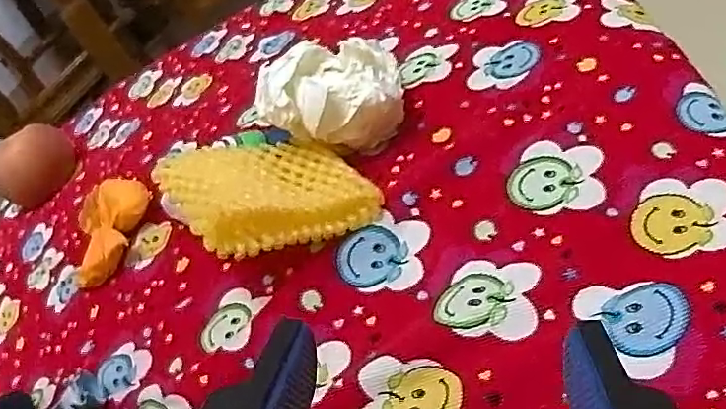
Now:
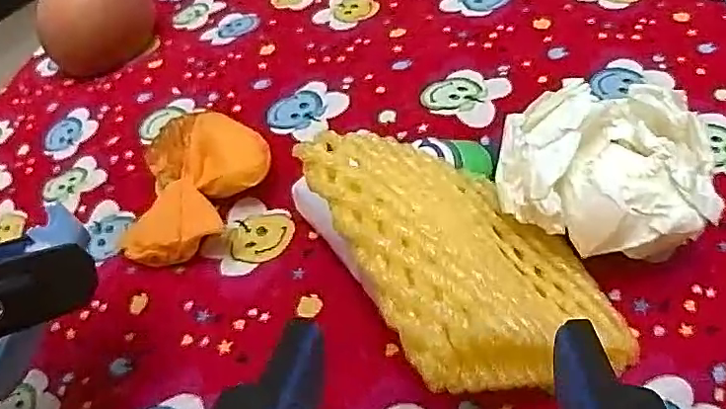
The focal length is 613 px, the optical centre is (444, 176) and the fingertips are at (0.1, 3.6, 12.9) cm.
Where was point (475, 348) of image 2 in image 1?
[232, 224]
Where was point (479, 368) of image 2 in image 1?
[246, 238]
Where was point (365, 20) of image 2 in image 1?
[204, 91]
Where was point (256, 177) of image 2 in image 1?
[142, 205]
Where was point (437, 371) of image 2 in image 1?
[220, 249]
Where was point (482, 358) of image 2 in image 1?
[243, 229]
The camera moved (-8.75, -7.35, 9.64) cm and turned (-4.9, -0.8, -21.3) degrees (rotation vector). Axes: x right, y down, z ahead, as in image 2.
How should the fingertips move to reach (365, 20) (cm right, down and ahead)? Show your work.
Match in image 1: (204, 91)
Lens distortion: too large to triangulate
Depth ≈ 32.4 cm
Right of the camera ≈ -4.3 cm
Down from the camera ≈ -8.5 cm
From the fingertips = (right, down, depth) - fingertips = (-4.3, -8.5, 32.4) - (0.1, 3.6, 12.9) = (-4.4, -12.1, 19.5) cm
Between the fingers? no
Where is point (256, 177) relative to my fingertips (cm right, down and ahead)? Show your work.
Match in image 1: (142, 205)
Lens distortion: too large to triangulate
Depth ≈ 22.4 cm
Right of the camera ≈ -7.1 cm
Down from the camera ≈ 0.0 cm
From the fingertips = (right, down, depth) - fingertips = (-7.1, 0.0, 22.4) - (0.1, 3.6, 12.9) = (-7.2, -3.6, 9.5) cm
Between the fingers? no
